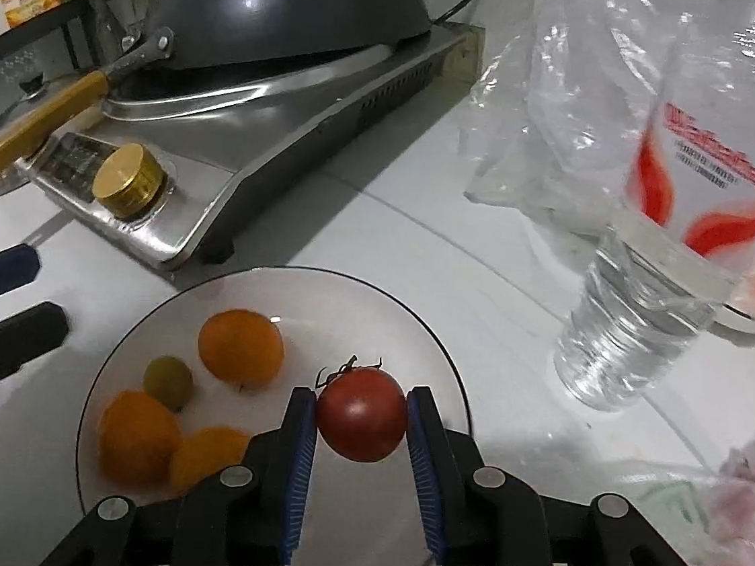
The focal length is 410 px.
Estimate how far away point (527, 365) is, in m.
0.206
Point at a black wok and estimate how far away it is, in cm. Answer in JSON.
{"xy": [292, 5], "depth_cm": 26.2}
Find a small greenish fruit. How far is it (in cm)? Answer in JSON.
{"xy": [169, 382], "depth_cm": 17.7}
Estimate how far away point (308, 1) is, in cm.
26.4
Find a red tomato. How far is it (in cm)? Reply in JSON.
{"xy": [362, 413], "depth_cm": 11.2}
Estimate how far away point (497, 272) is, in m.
0.251
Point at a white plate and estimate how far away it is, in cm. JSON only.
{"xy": [433, 347], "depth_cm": 17.9}
